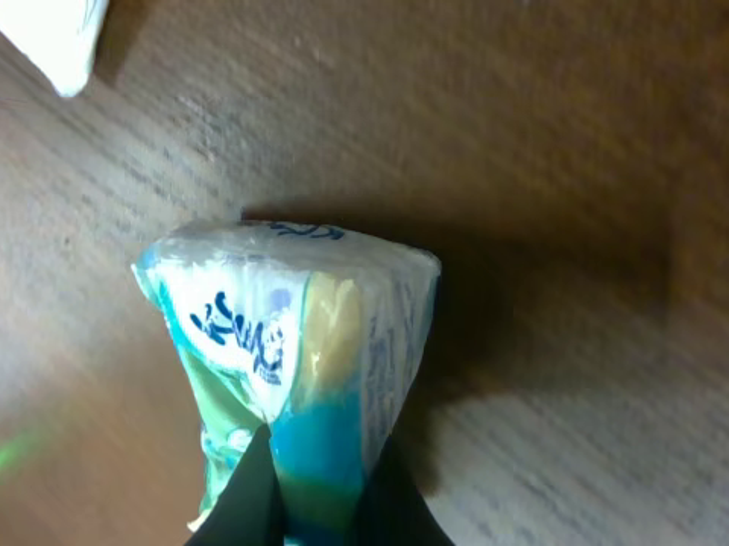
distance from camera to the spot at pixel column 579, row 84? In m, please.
0.071 m.
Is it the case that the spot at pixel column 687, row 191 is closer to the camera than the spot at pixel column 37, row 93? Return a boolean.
True
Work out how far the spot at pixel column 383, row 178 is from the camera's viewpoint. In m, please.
0.087 m.
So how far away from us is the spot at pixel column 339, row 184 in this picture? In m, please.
0.091 m.
